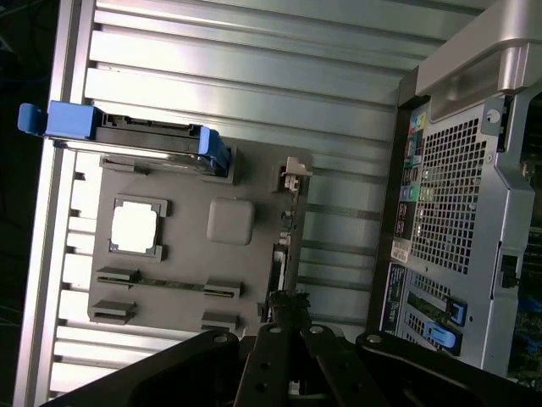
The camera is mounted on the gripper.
- So which is further, point column 318, row 165 or the gpu @ column 283, row 246?
= point column 318, row 165
- Distance between point column 265, row 72 and the blue caddy @ column 128, row 140 please
(Unit: inches) Number only.
= 8.0
- Depth of the blue caddy @ column 128, row 140 from the viewer? (Unit: inches) Number only.
= 8.0
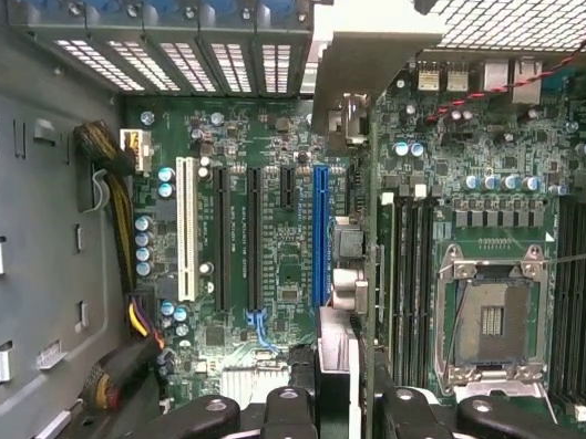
- So which is further, the CPU socket @ column 491, row 317 or point column 90, row 155?
= CPU socket @ column 491, row 317
- Distance between point column 102, row 370 and the CPU socket @ column 491, row 317 please
(Unit: inches) Number only.
= 9.2
- Depth of the gpu @ column 336, row 367 from the viewer? (Unit: inches) Number only.
= 4.6
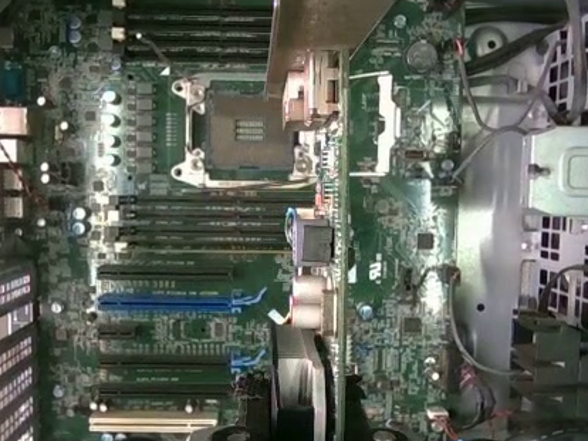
- Distance between point column 544, row 275 and point column 68, row 290 please
(Unit: inches) Number only.
= 13.0
- Depth of point column 402, row 87 from the viewer? (Unit: inches) Number only.
= 14.9
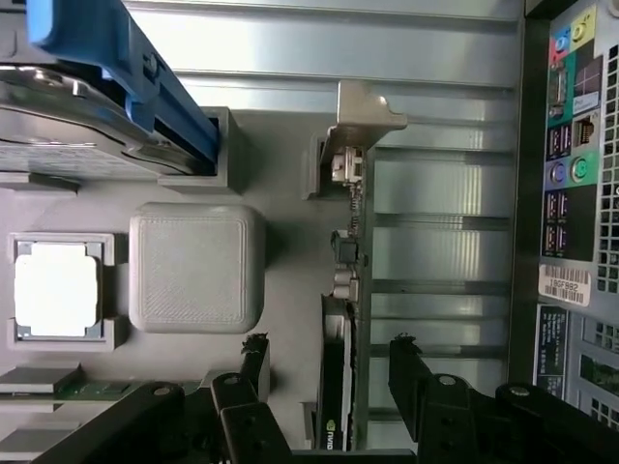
- Distance between the grey parts tray @ column 280, row 193 and the gpu @ column 340, row 386 please
(Unit: inches) Number only.
= 4.5
- Depth of the CPU @ column 56, row 291 from the viewer? (Unit: inches) Number only.
= 7.9
